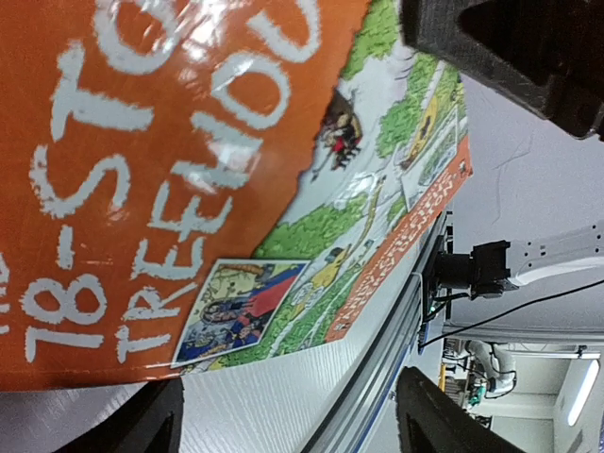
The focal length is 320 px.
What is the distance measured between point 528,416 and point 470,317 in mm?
5154

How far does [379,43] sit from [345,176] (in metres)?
0.04

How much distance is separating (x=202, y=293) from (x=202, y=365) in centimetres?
3.7

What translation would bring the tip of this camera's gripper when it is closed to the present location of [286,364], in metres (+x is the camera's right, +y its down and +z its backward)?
(-0.005, 0.035, -0.087)

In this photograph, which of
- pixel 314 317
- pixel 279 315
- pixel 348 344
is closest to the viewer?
pixel 279 315

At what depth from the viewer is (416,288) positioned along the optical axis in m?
0.43

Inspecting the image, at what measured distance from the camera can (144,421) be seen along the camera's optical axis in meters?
0.06

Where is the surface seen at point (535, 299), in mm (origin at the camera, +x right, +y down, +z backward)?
(559, 183, -584)

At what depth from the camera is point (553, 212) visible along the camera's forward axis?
526 mm

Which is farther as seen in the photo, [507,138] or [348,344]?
[507,138]

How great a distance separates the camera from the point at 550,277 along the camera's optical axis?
548 millimetres

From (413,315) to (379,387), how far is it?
0.472 ft

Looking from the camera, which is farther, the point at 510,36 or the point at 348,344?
the point at 348,344

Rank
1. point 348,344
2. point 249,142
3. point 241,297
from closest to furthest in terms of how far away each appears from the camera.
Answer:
point 249,142, point 241,297, point 348,344

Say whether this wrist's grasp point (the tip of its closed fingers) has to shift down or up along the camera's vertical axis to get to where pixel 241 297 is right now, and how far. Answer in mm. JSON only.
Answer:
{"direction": "up", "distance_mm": 29}

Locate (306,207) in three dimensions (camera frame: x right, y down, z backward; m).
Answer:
(0.003, -0.004, -0.088)

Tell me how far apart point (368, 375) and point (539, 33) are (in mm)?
290

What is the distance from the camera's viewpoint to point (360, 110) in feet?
0.26

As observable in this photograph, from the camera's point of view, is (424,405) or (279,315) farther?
(279,315)

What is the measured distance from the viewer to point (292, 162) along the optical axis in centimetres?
7.5

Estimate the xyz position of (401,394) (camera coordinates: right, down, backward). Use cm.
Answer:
(3.5, 5.6, -9.0)

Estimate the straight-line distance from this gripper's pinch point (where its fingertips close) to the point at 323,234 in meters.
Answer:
0.05

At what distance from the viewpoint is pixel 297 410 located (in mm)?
192

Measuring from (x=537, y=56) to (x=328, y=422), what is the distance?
0.875 feet

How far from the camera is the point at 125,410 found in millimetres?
63

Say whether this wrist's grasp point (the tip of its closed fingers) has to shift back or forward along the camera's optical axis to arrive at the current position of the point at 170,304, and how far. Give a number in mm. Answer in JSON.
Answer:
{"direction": "back", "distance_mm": 21}

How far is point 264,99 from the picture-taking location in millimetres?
60
